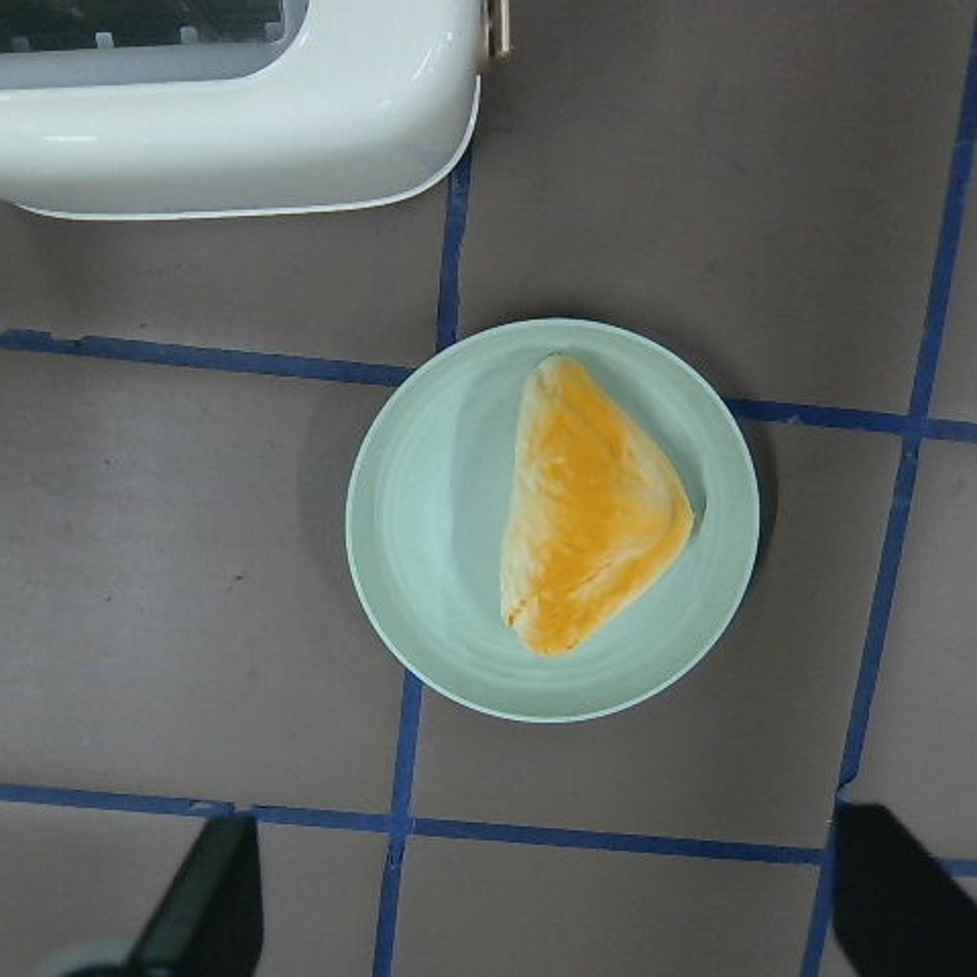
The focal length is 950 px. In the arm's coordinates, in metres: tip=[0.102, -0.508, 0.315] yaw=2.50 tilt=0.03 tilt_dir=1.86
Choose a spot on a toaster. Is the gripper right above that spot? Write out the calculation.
Toaster: at (224, 121)
Where the gripper would land: (482, 531)
Gap right in the image ≈ -0.080 m
Gap up in the image ≈ 0.155 m
Image right, in the arm's axes = (cos(yaw), sin(yaw)) = (cos(2.50), sin(2.50)) = (-0.801, 0.598)
Image up, in the arm's axes = (-sin(yaw), cos(yaw)) = (-0.598, -0.801)
Move = gap right × image right + gap up × image up = -0.080 × (-0.801, 0.598) + 0.155 × (-0.598, -0.801) = (-0.029, -0.172) m
Goal = tip + move = (0.102, -0.508) + (-0.029, -0.172) = (0.073, -0.680) m
Distance to move = √((-0.029)² + (-0.172)²) = 0.174 m
Lined up (within 0.02 m)? 0.174 ≥ 0.02, so no
